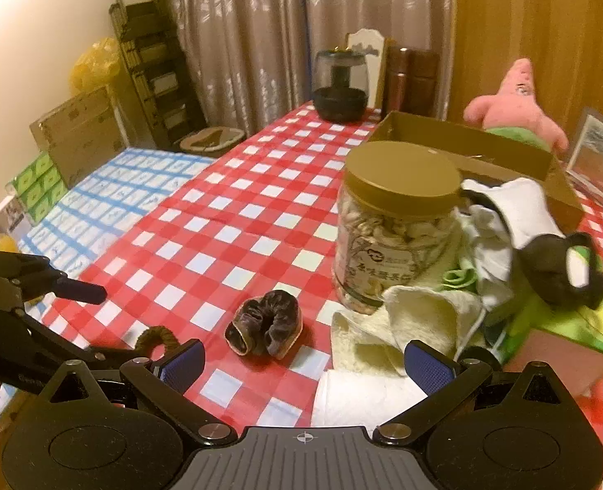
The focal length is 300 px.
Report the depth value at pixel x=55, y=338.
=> 13.3 cm
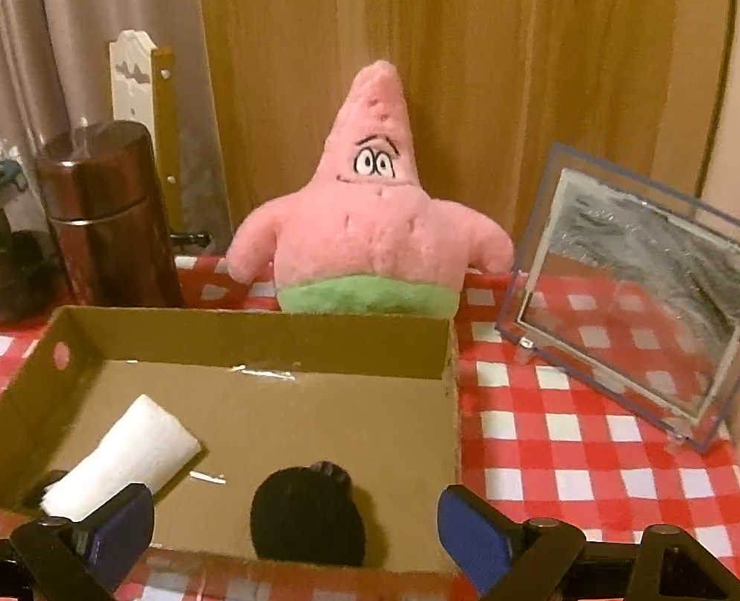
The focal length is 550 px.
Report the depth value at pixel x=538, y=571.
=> 7.5 cm
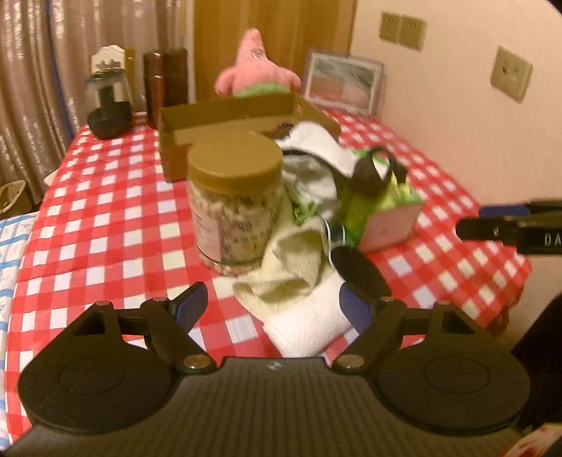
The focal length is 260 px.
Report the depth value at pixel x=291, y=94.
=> 60.0 cm
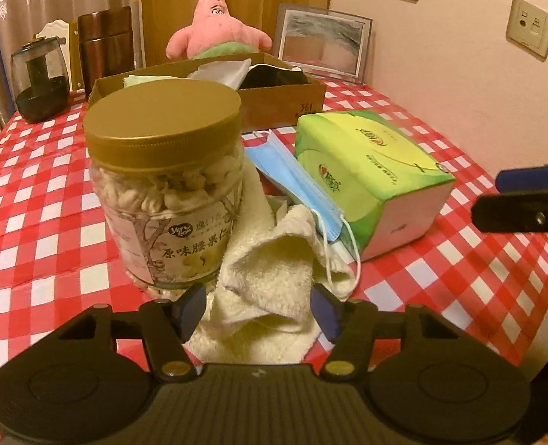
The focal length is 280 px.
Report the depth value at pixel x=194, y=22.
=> 46.3 cm
